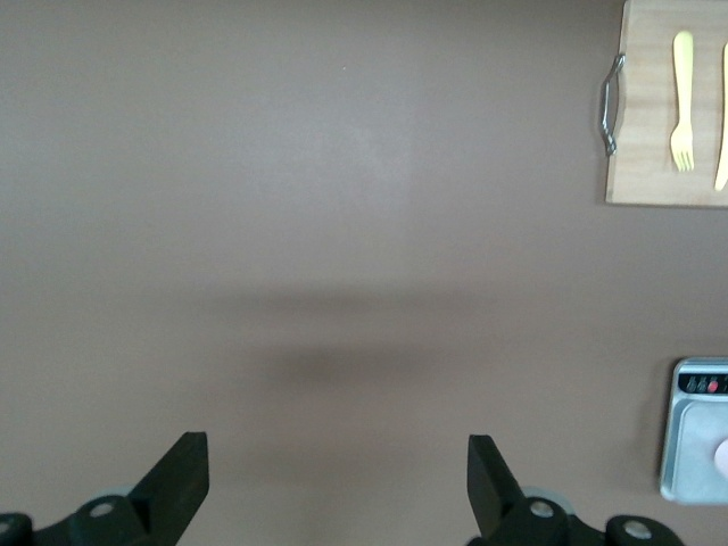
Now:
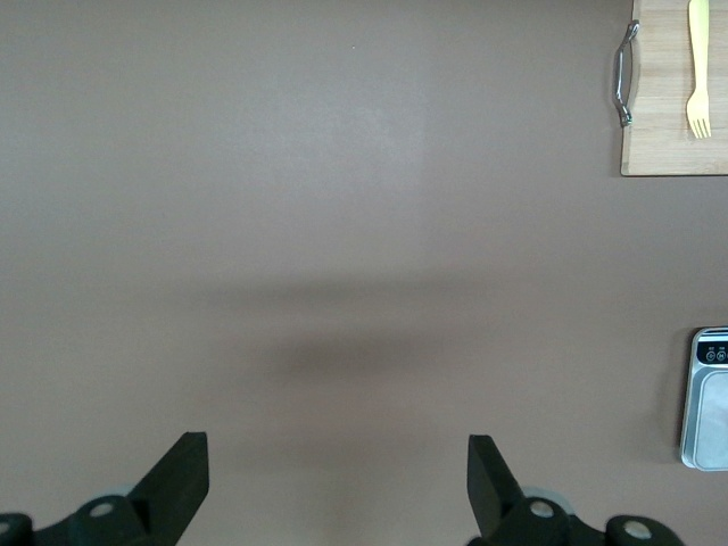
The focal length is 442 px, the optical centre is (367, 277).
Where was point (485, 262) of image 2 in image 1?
[468, 284]
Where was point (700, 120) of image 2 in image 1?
[683, 152]
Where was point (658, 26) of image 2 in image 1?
[643, 60]
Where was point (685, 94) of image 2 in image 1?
[669, 127]
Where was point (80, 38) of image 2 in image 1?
[75, 48]
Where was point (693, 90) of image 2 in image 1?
[677, 123]
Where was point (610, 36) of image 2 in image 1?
[597, 68]
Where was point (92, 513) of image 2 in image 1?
on the gripper
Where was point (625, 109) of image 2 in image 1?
[610, 139]
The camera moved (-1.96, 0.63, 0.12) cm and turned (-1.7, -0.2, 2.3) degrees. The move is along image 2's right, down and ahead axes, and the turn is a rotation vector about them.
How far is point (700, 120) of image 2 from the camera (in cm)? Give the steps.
In image 1: (683, 152)
Lens distortion: small
Corrected for the turn = (683, 152) rotated by (1.7, 0.2, -2.3) degrees = (683, 125)
Disparity in x = 683 - 700 = -17 px
Pixels from centre = 683 - 367 = 316 px
Depth = (focal length · move right - pixels from centre · move ahead) / disparity = (442 · (-1.96) - 316 · 0.12) / (-17) = (-866.32 - 37.92) / (-17) = -904.24 / (-17) = 53.2 cm
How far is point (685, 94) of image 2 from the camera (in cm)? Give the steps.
In image 1: (669, 127)
Lens distortion: small
Corrected for the turn = (669, 127) rotated by (1.7, 0.2, -2.3) degrees = (668, 100)
Disparity in x = 668 - 685 = -17 px
Pixels from centre = 668 - 367 = 301 px
Depth = (focal length · move right - pixels from centre · move ahead) / disparity = (442 · (-1.96) - 301 · 0.12) / (-17) = (-866.32 - 36.12) / (-17) = -902.44 / (-17) = 53.1 cm
